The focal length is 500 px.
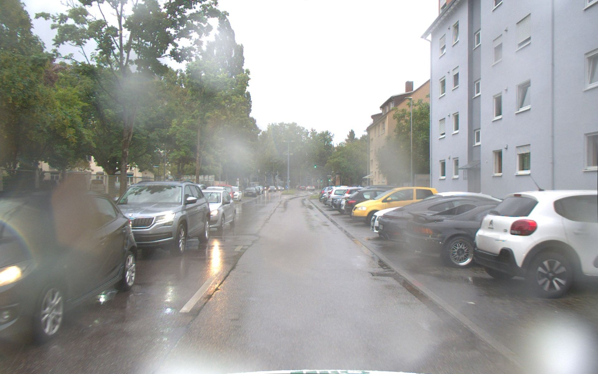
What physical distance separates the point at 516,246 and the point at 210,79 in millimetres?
28151

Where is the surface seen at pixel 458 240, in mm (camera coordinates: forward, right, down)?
(9770, 3010, 1052)

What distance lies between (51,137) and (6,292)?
1931 centimetres

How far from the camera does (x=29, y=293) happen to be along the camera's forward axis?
4.65 meters

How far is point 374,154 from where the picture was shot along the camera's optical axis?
209ft

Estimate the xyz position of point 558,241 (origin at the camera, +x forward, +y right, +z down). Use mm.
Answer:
(7033, 3556, 759)

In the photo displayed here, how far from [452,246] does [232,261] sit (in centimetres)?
439

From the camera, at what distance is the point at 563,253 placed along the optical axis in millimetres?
7236

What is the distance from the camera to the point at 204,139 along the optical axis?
33.9 m

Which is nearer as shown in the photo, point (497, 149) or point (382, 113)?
point (497, 149)

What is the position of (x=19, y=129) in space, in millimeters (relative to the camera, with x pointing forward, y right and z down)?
(22301, -12608, -2306)

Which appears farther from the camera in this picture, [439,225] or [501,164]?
[501,164]

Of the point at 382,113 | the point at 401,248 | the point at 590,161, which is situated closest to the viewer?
the point at 401,248

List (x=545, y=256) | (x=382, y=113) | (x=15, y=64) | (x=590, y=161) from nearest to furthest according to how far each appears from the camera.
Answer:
1. (x=545, y=256)
2. (x=15, y=64)
3. (x=590, y=161)
4. (x=382, y=113)

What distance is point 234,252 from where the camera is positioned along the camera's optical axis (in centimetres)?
1152

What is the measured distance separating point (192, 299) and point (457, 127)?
2898 cm

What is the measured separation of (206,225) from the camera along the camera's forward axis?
1394 cm

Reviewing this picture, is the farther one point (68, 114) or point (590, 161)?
point (68, 114)

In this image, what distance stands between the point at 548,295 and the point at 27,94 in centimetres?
1580

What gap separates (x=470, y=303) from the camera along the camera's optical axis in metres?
6.54

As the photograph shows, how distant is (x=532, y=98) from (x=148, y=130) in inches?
1105

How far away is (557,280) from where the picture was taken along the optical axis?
7.03 meters

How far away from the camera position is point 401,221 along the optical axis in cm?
1239
